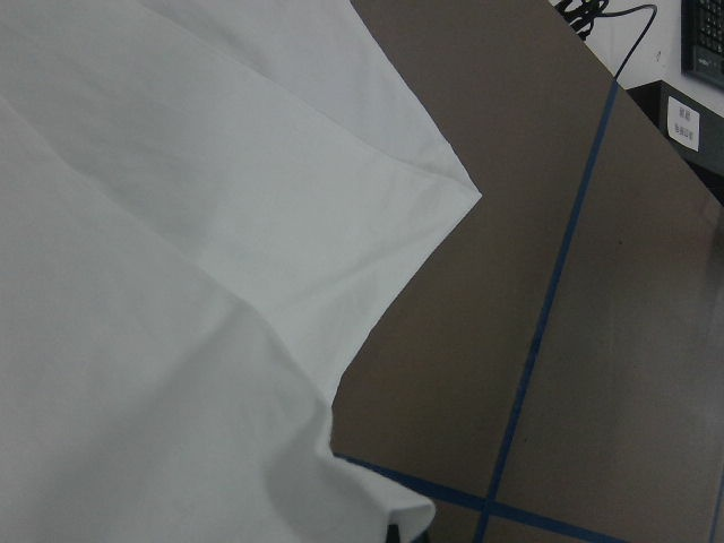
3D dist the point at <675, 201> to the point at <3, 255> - 59.3 centimeters
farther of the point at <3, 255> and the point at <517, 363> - the point at <517, 363>
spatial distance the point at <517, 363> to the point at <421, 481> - 12.3 centimeters
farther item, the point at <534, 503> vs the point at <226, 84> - the point at <534, 503>
